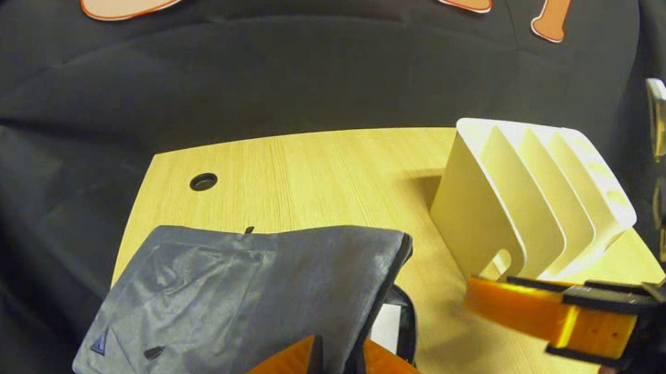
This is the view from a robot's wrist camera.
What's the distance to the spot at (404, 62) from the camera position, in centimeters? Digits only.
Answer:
58.1
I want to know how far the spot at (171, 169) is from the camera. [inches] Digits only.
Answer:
22.9
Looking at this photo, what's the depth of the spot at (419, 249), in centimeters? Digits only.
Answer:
44.4
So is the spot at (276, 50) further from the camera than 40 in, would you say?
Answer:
No
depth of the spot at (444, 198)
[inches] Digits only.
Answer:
18.2
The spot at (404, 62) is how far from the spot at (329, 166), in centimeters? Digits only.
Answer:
31.5
